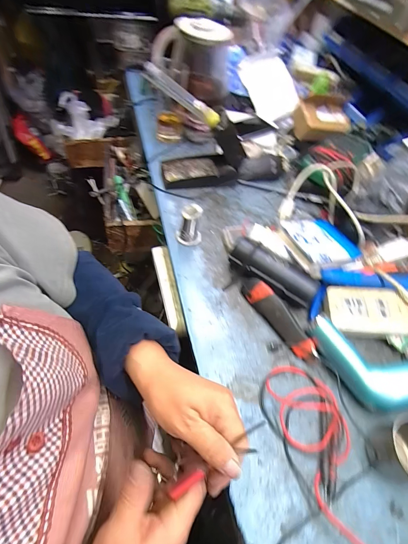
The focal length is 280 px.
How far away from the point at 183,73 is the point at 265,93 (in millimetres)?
422

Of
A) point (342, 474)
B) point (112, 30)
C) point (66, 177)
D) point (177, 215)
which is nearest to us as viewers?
point (342, 474)

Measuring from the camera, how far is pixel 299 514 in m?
0.307

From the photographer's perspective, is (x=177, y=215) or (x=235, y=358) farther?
(x=177, y=215)

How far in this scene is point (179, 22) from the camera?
0.638m

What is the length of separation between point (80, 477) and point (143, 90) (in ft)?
3.004

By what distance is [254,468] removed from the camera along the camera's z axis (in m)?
0.328

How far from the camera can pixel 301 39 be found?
3.233ft

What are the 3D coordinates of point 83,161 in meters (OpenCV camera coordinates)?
(-0.383, -0.347, 0.910)

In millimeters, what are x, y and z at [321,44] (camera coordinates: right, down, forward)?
(386, -743, 966)

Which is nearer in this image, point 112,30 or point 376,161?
point 376,161

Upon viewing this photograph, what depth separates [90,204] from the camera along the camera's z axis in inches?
64.02

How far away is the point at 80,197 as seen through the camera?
64.26 inches

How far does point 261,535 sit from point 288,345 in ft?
0.733

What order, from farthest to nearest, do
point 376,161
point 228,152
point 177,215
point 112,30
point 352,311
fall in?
point 112,30 → point 228,152 → point 376,161 → point 177,215 → point 352,311

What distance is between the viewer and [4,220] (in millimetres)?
274

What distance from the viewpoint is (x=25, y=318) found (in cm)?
24.9

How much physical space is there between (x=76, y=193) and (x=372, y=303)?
1627 mm

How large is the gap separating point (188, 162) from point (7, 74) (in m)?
1.404

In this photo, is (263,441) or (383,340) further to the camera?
(383,340)

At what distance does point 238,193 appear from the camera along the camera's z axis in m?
0.636

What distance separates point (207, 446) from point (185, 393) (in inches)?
1.97

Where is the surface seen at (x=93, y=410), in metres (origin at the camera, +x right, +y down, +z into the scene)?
(-0.121, 0.153, 0.301)
